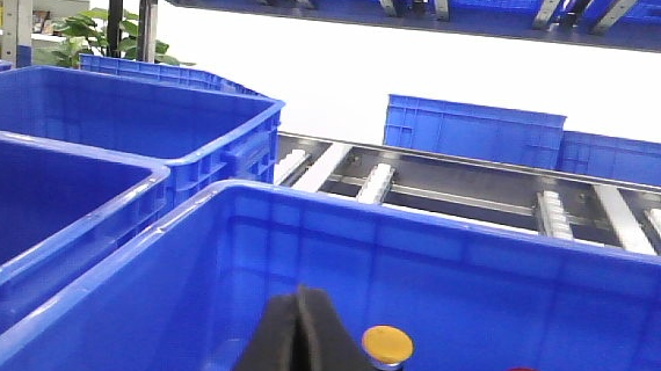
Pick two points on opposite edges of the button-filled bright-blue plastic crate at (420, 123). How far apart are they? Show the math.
True size ≈ 41.3 cm
Edges: (386, 118), (559, 142)
Apparent size = sqrt((559 - 386)^2 + (142 - 118)^2) = 175 px
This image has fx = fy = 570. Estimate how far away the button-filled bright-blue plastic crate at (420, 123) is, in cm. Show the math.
Depth = focal length * true size / apparent size = 570 * 41.3 / 175 = 134.5 cm
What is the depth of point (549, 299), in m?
0.437
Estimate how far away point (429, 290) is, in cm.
46.5
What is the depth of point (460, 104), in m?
1.415
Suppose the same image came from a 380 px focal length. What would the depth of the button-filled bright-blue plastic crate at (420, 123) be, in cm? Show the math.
Depth = focal length * true size / apparent size = 380 * 41.3 / 175 = 89.7 cm
